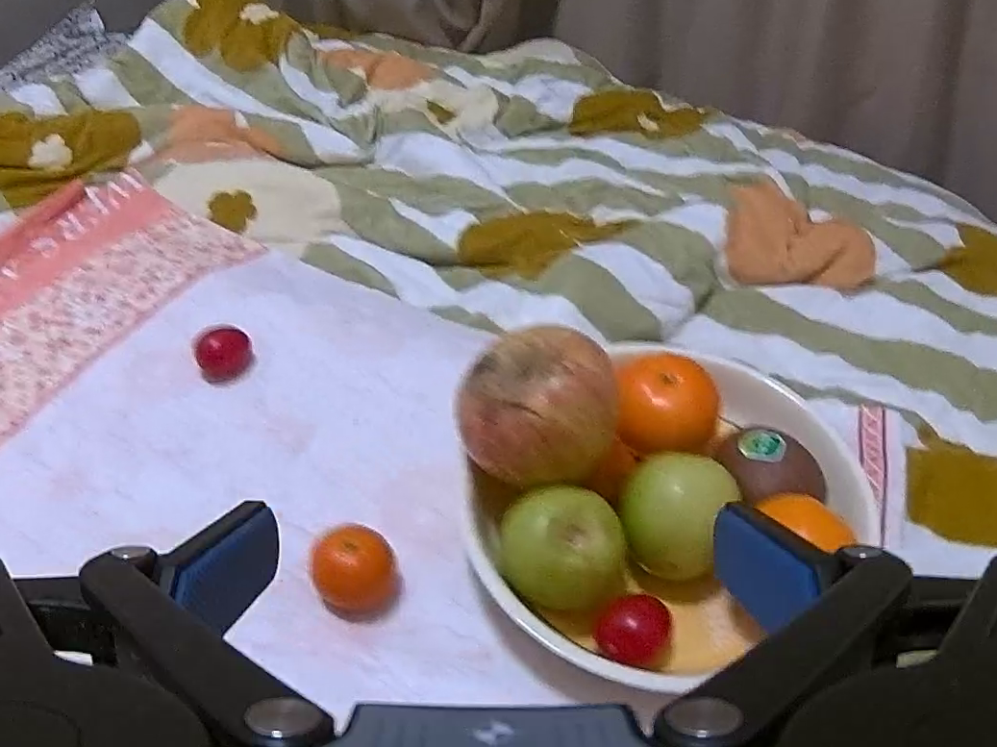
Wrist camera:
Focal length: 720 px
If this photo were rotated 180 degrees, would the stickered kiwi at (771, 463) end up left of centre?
yes
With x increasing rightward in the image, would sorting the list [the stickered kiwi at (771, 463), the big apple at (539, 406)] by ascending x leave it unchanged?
no
